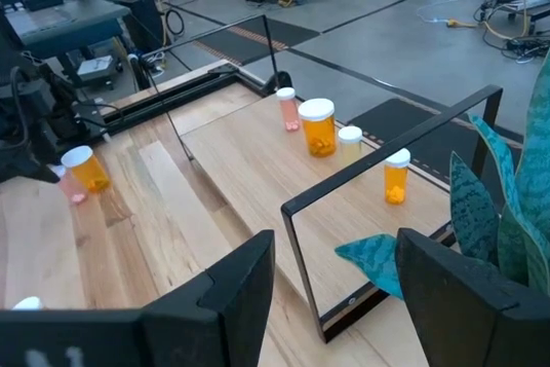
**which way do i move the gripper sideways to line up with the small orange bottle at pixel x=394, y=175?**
right

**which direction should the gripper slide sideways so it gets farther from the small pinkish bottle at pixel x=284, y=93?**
right

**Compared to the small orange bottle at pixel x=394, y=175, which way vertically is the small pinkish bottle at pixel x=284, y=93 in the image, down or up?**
up

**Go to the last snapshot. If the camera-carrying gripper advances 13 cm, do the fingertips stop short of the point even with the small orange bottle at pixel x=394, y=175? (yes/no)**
yes

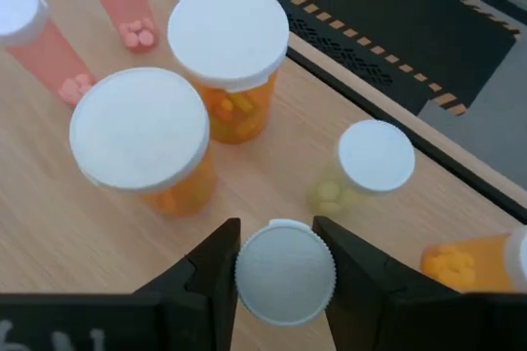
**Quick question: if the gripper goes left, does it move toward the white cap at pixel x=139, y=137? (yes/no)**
yes

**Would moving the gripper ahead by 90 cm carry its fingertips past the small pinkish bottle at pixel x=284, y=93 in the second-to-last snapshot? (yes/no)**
yes

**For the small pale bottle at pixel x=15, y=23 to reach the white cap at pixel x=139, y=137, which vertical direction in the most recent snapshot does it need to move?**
down

